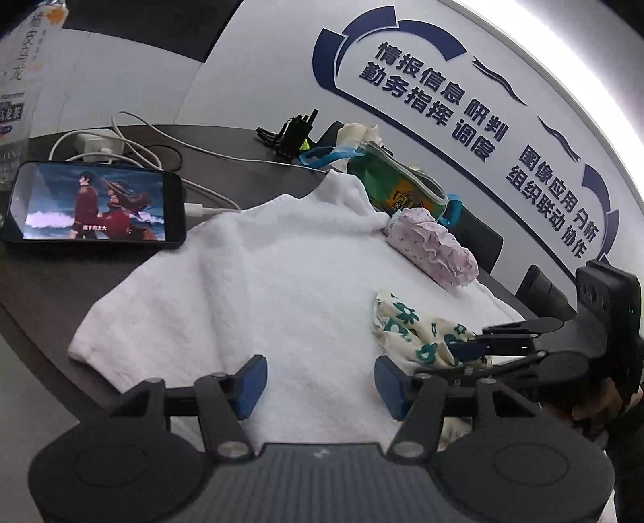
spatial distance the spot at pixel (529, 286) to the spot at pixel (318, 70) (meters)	2.4
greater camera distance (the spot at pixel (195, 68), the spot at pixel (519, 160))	spot at pixel (519, 160)
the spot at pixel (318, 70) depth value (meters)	2.1
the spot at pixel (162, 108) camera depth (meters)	1.7
